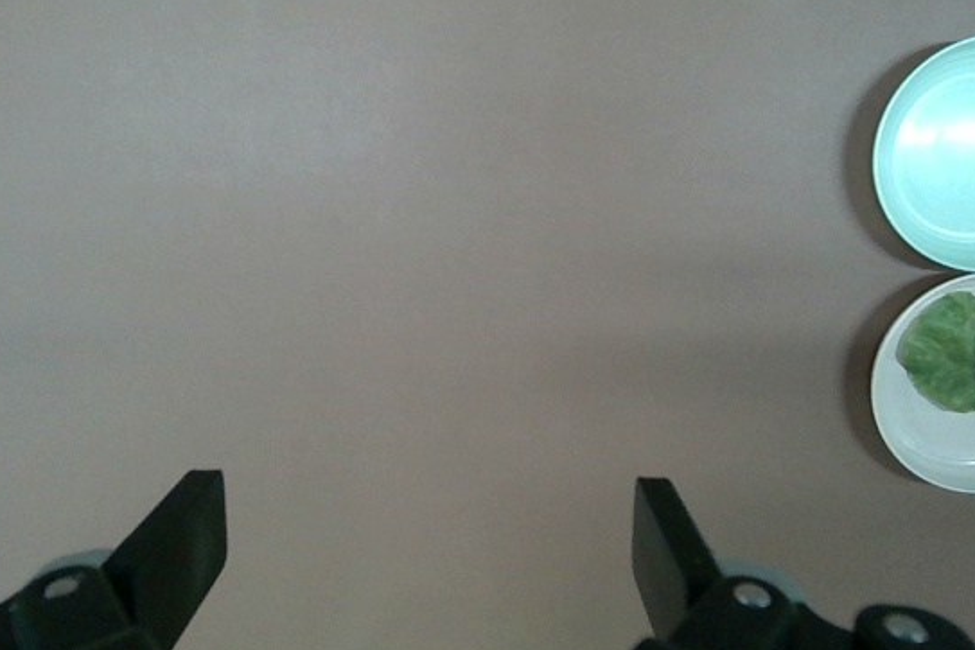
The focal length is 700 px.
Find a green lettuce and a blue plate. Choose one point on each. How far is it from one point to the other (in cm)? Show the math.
Green lettuce: pixel (968, 356), depth: about 60.3 cm
Blue plate: pixel (957, 160), depth: about 59.4 cm
Difference across the image: about 17.1 cm
Depth difference = 60.3 - 59.4 = 0.9 cm
Total distance = sqrt(difference across the image^2 + depth difference^2) = sqrt(17.1^2 + 0.9^2) = 17.1 cm
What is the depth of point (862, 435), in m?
0.63
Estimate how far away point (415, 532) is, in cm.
65.2
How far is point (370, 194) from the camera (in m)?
0.62
